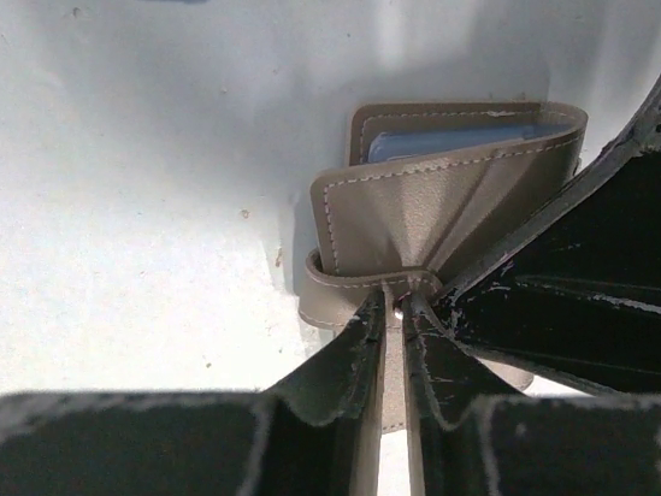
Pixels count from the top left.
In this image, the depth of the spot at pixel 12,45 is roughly 11 cm.
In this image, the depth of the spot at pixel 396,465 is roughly 22 cm.
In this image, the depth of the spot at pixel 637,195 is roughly 10 cm.
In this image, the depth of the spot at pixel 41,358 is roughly 15 cm.
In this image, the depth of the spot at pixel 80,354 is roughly 15 cm.
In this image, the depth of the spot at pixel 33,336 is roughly 15 cm.
